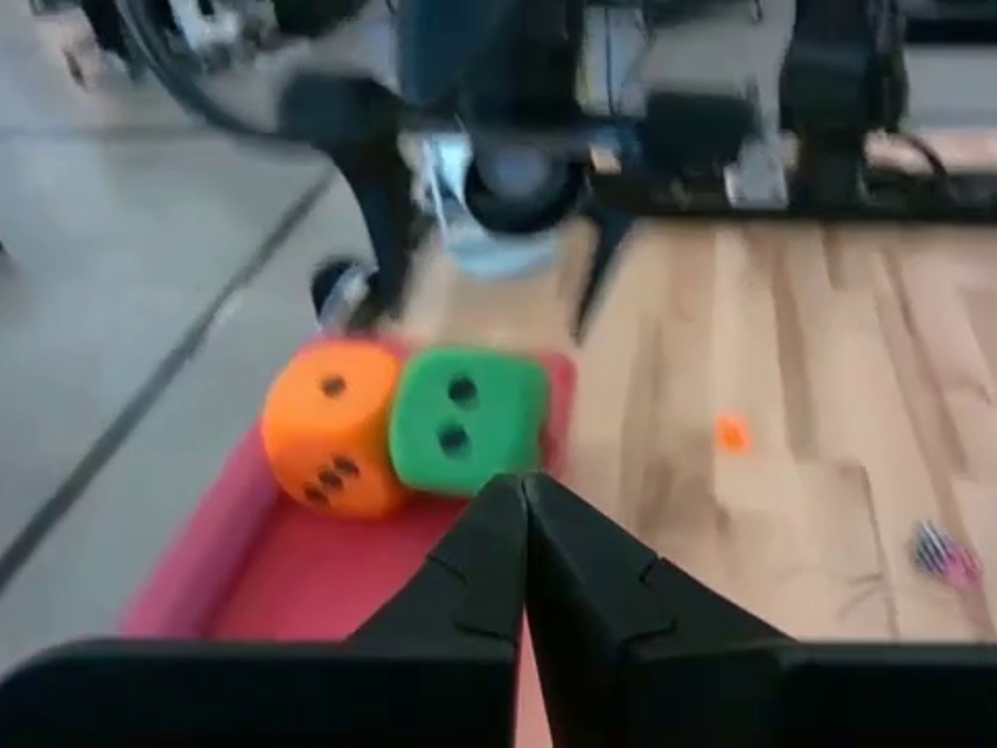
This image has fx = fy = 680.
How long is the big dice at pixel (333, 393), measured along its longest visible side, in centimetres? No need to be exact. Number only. 11
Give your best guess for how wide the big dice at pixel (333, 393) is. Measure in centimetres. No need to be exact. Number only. 7
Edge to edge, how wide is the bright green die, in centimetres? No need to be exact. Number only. 8
